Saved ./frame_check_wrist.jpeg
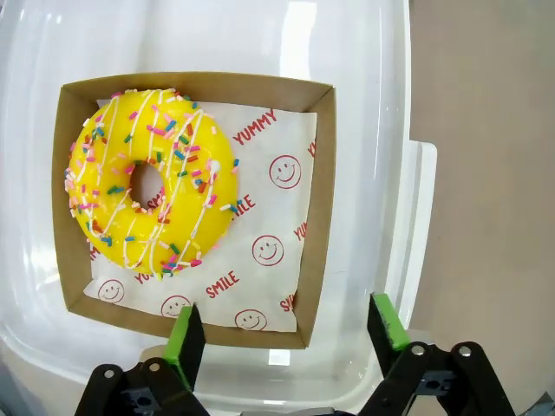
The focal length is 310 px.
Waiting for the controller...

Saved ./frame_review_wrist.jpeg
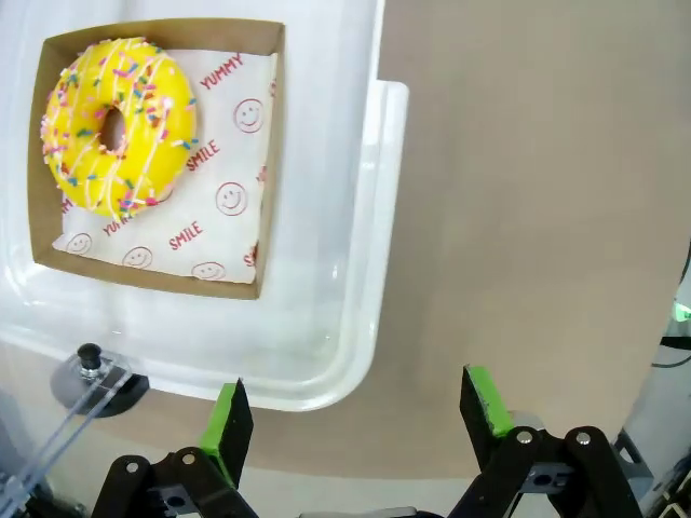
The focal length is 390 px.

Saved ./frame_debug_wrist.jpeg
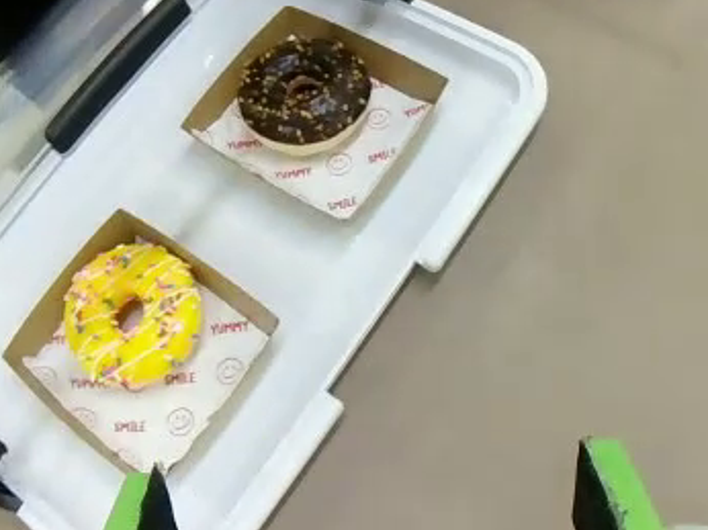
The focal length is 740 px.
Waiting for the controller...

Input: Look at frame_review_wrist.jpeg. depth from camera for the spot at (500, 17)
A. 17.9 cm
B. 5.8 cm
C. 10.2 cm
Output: A
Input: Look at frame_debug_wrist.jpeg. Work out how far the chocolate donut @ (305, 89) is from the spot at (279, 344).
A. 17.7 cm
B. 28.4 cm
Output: A
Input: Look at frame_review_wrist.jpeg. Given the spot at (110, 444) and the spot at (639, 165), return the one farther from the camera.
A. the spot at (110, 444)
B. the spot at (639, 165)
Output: A
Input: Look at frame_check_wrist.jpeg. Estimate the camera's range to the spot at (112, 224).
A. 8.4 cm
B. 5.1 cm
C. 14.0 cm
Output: C
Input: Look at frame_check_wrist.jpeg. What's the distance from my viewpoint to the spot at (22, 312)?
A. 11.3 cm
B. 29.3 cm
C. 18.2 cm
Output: C
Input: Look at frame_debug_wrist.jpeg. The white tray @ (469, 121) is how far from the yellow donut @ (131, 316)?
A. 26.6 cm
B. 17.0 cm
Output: A
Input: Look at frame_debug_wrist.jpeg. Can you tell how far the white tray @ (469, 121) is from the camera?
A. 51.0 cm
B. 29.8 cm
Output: A
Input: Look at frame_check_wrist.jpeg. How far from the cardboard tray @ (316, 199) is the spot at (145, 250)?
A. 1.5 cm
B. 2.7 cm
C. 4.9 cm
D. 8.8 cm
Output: D
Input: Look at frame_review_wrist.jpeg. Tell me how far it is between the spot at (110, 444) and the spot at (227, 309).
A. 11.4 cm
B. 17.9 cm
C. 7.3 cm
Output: B
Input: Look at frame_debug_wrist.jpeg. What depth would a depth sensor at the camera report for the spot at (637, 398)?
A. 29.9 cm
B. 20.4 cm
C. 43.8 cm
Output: C
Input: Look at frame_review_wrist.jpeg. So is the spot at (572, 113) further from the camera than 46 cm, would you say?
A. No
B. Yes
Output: A
